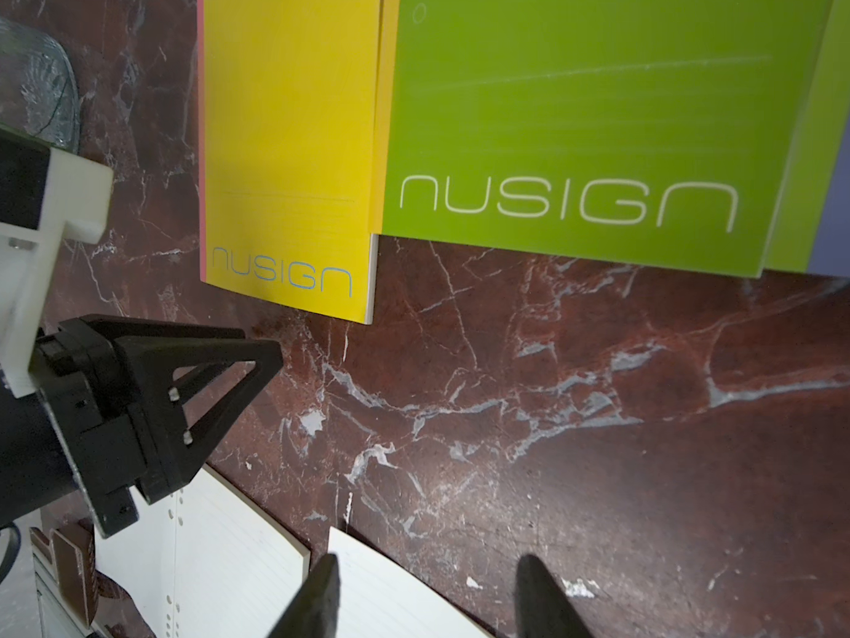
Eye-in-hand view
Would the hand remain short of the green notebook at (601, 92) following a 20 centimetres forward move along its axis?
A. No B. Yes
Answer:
A.
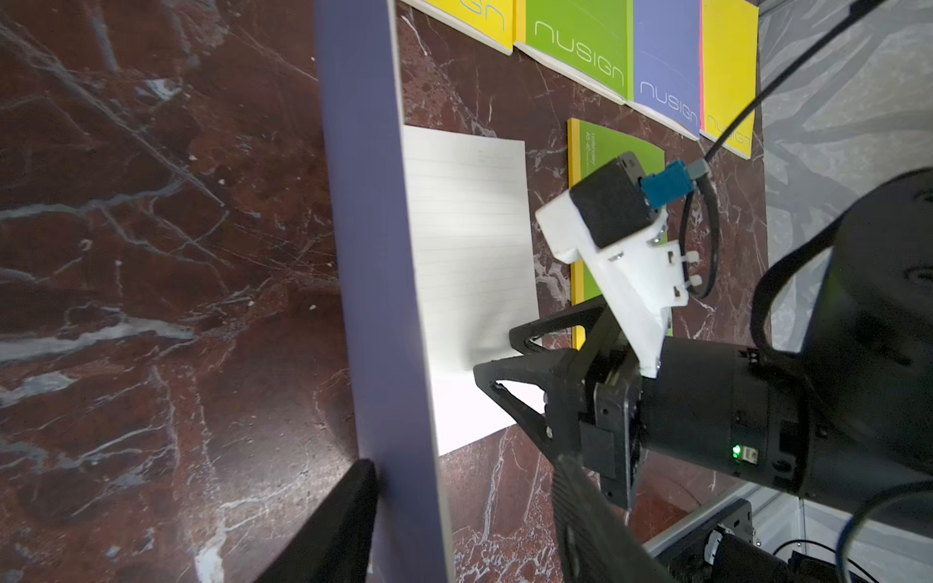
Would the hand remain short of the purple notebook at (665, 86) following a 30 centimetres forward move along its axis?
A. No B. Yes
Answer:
B.
